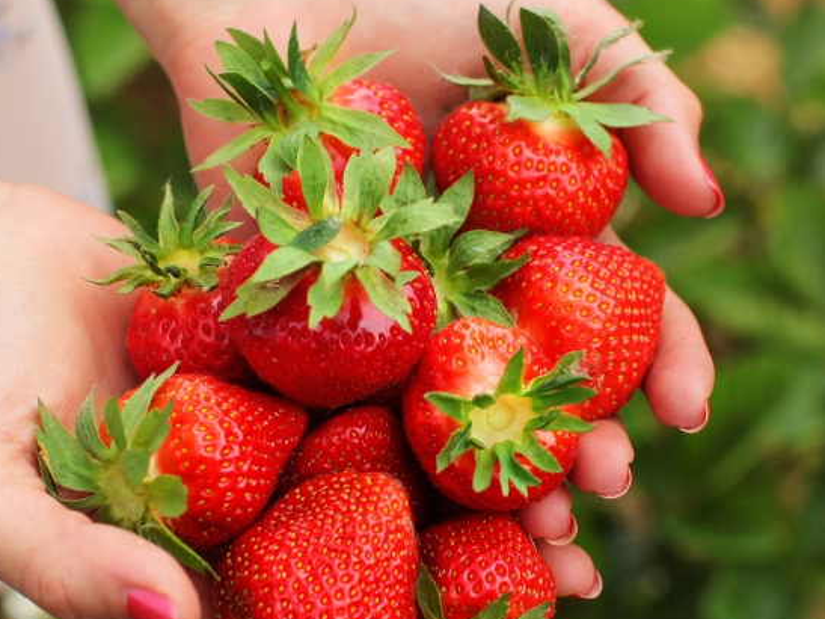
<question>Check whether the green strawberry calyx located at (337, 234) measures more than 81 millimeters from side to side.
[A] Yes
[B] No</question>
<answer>B</answer>
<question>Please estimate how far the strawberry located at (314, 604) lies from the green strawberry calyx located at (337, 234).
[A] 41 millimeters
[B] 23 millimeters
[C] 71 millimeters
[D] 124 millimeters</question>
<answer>C</answer>
